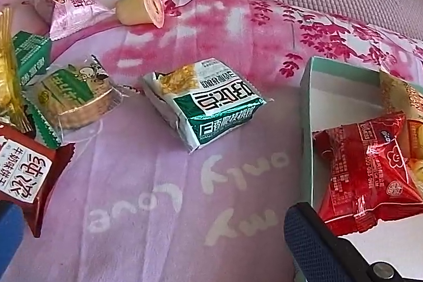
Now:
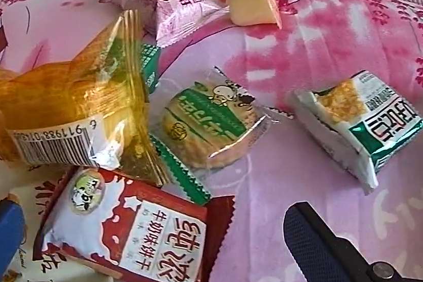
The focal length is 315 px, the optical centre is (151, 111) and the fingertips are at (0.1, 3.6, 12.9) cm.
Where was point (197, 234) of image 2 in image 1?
[42, 166]
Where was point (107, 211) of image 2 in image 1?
out of view
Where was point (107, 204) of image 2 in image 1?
out of view
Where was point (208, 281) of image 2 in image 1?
[48, 203]
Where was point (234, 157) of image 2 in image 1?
[87, 120]
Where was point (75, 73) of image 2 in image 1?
out of view
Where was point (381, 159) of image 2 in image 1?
[204, 125]
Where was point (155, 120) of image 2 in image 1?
[34, 90]
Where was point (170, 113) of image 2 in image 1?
[42, 84]
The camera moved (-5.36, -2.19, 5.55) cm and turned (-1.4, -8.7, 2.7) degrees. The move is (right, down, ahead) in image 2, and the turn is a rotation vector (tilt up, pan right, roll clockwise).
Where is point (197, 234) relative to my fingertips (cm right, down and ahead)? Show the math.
In image 1: (42, 166)
Lens distortion: too large to triangulate
Depth by eye: about 12.4 cm
Right of the camera: about 1.9 cm
Down from the camera: about 5.2 cm
From the fingertips = (right, down, depth) - fingertips = (1.9, 5.2, 12.4) - (0.1, 3.6, 12.9) = (1.8, 1.6, -0.5) cm
Between the fingers? maybe
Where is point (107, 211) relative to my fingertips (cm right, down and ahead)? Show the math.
In image 1: out of view, so can't triangulate
Depth by eye: about 12.1 cm
Right of the camera: about -1.7 cm
Down from the camera: about 4.0 cm
From the fingertips = (right, down, depth) - fingertips = (-1.7, 4.0, 12.1) - (0.1, 3.6, 12.9) = (-1.8, 0.4, -0.8) cm
Between the fingers? yes
